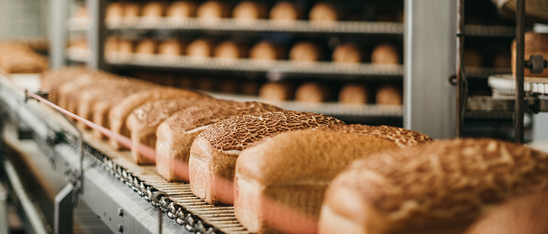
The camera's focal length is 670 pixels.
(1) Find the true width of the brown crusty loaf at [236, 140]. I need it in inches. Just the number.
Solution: 4.4
